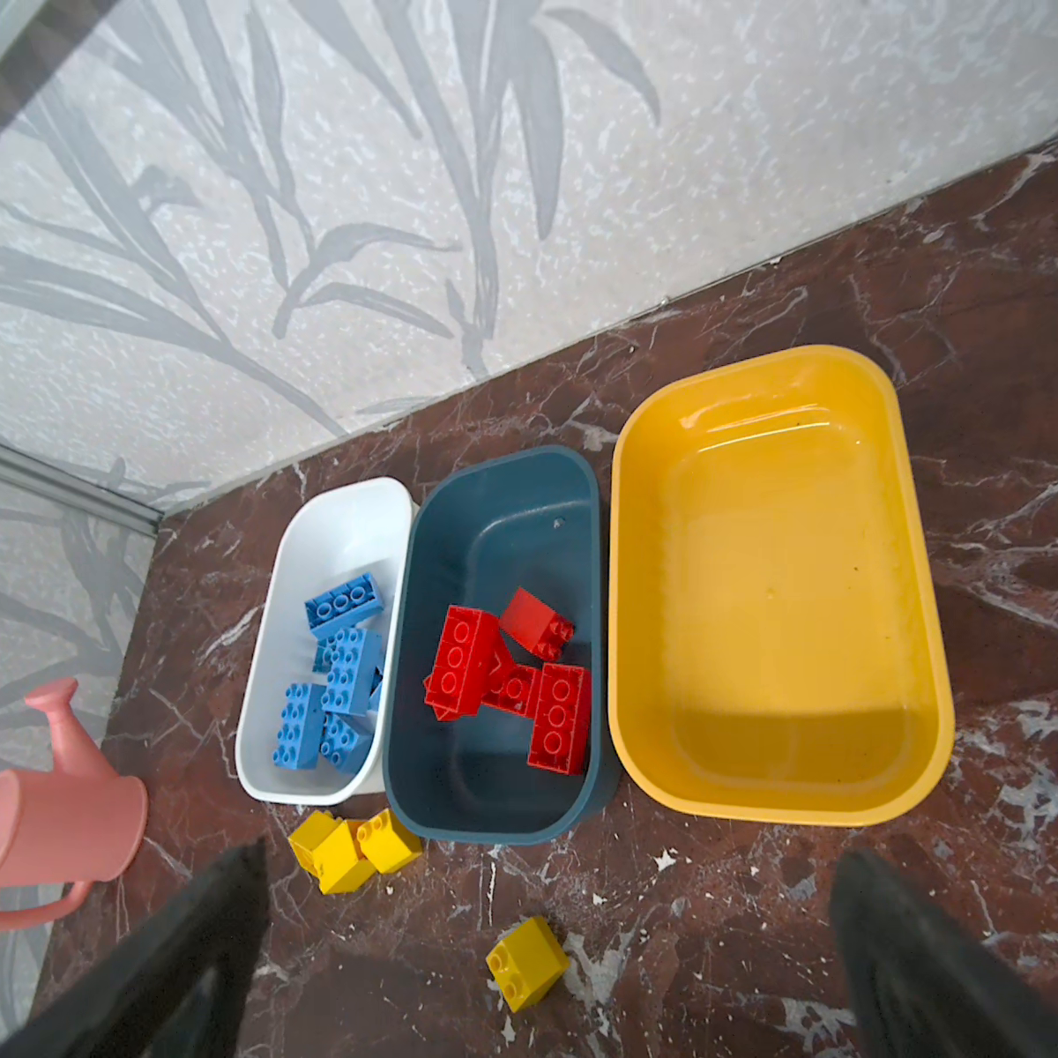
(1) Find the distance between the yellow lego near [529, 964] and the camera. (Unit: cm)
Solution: 35.5 cm
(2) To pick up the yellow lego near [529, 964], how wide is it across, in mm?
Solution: 42 mm
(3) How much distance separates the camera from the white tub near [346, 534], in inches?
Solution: 22.9 in
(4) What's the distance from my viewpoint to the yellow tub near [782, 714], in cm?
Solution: 35.0 cm
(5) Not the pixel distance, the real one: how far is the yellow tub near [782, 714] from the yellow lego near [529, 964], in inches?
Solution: 8.1 in
